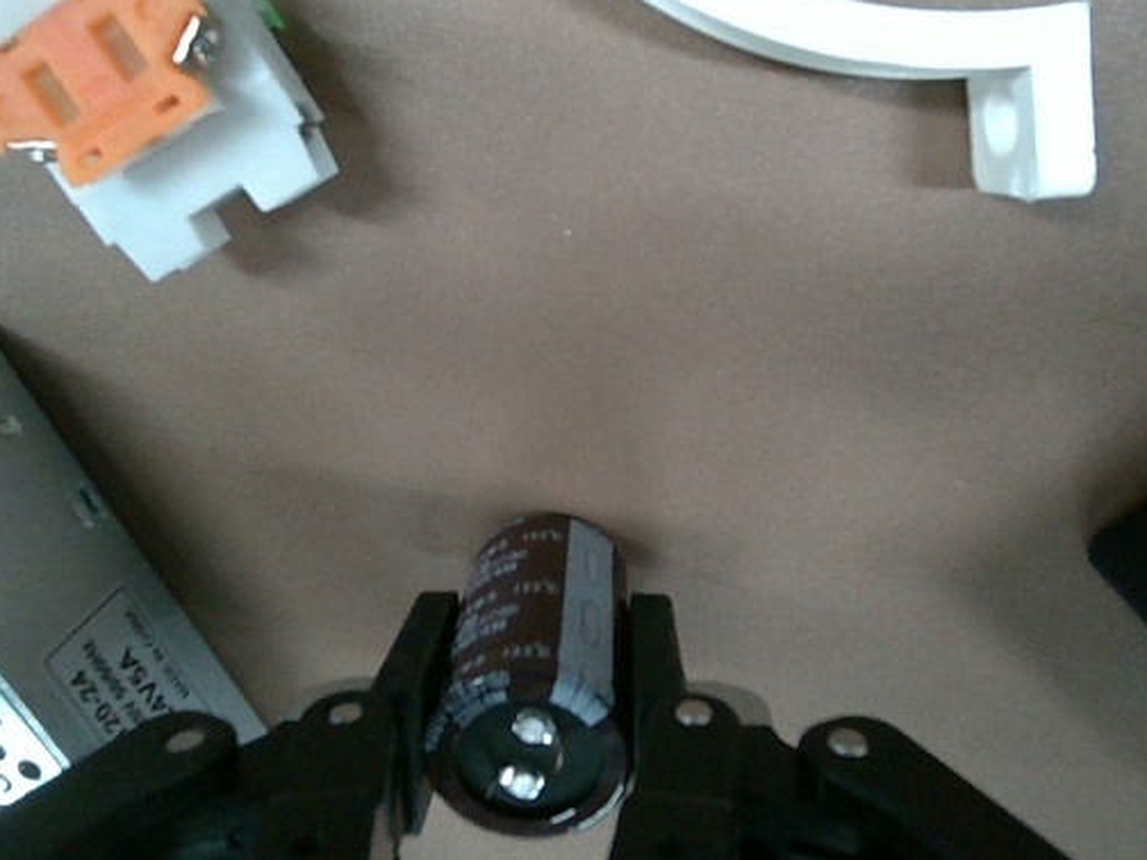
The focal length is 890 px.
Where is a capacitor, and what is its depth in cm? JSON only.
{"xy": [526, 749], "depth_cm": 12.5}
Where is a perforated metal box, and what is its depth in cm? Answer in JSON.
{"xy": [26, 635], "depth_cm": 13.7}
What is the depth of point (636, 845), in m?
0.086
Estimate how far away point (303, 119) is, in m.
0.126
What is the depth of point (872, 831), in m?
0.098
